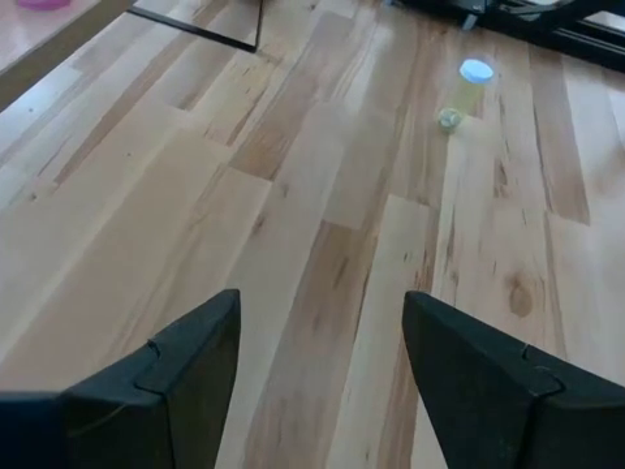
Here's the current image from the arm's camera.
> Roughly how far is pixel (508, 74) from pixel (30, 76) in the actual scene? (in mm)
489
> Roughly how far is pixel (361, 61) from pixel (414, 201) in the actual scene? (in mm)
188
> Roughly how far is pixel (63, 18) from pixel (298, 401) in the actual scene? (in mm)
212
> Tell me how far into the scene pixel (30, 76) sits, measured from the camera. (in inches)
5.7
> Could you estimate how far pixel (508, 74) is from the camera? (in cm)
49.0
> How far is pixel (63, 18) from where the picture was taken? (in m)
0.157
